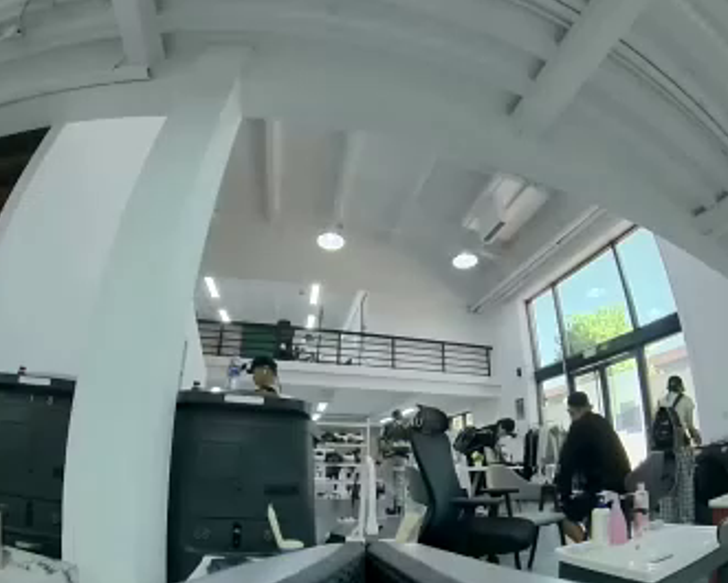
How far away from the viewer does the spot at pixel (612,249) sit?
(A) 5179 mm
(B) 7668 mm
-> (A)
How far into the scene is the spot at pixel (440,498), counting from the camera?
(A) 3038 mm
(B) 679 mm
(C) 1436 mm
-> (C)
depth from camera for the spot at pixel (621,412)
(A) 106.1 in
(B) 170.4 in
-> (B)
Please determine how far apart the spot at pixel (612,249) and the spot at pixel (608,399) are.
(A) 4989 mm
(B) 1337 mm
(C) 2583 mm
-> (C)
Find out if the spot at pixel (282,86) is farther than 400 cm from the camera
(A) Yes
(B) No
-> (B)
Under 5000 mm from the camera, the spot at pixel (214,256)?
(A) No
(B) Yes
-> (A)
